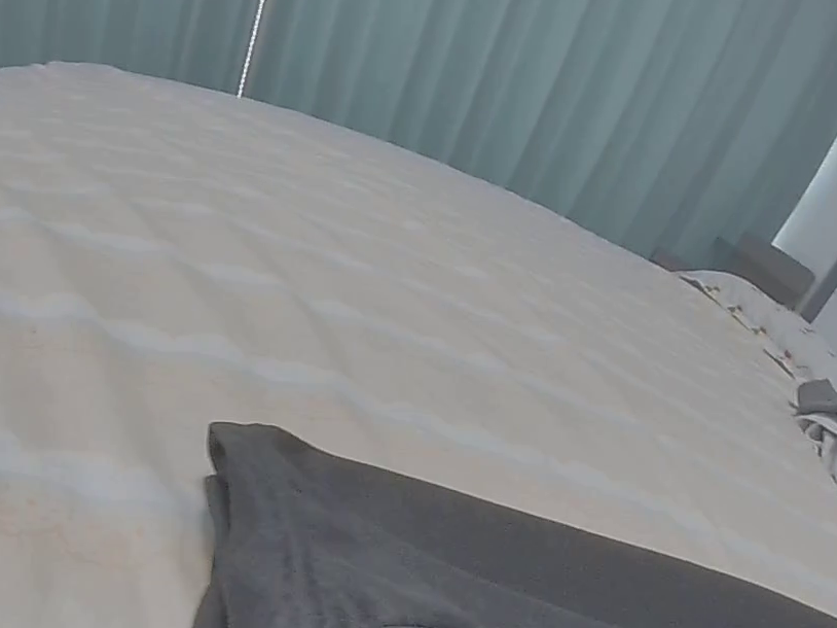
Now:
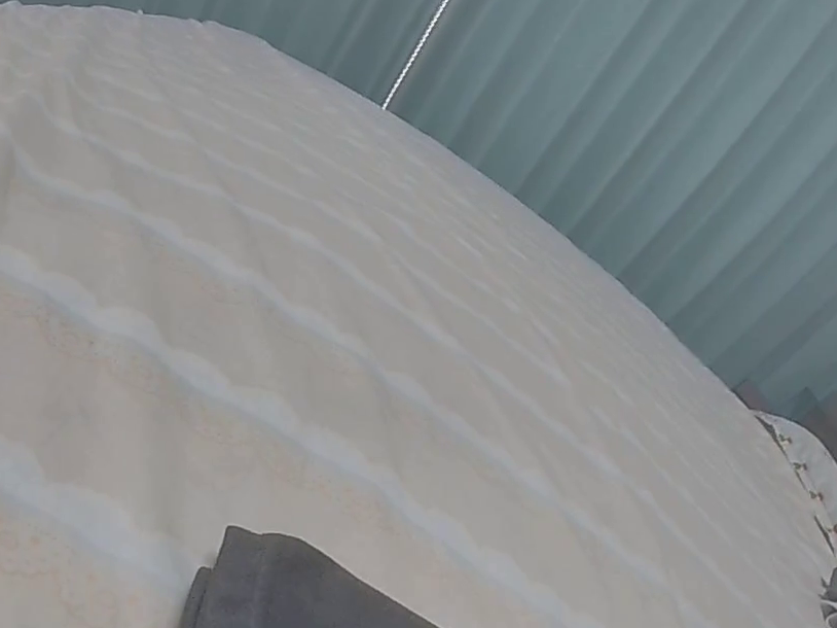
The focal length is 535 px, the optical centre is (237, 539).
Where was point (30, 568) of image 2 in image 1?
[33, 528]
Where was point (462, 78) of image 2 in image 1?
[301, 45]
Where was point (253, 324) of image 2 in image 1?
[177, 286]
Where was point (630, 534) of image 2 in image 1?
[589, 388]
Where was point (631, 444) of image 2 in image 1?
[563, 315]
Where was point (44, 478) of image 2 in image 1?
[23, 450]
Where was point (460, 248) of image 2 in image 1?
[346, 189]
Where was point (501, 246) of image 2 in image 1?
[385, 181]
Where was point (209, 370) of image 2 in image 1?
[148, 330]
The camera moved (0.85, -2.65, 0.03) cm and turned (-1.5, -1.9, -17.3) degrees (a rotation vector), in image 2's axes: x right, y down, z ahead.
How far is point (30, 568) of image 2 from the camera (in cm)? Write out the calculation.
In image 1: (33, 528)
Lens distortion: too large to triangulate
Estimated depth ≈ 12.3 cm
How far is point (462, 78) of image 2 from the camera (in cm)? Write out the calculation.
In image 1: (301, 45)
Lens distortion: too large to triangulate
Estimated depth ≈ 100.2 cm
